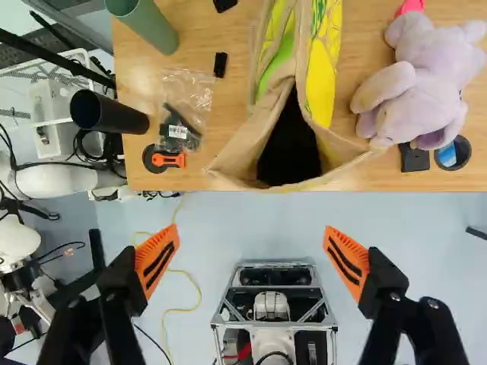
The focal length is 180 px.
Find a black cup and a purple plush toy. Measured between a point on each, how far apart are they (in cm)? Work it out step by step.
Black cup: at (93, 110), depth ≈ 43.9 cm
Purple plush toy: at (409, 102), depth ≈ 30.5 cm
Gap in the image plane ≈ 65.9 cm
Depth gap = 43.9 - 30.5 = 13.4 cm
Total distance = √(gap in the image plane² + depth gap²) = √(65.9² + 13.4²) = 67.2 cm
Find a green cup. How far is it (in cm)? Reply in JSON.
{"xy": [141, 14], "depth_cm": 35.6}
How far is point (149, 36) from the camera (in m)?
0.417
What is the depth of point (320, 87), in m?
0.361
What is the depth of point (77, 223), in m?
1.429
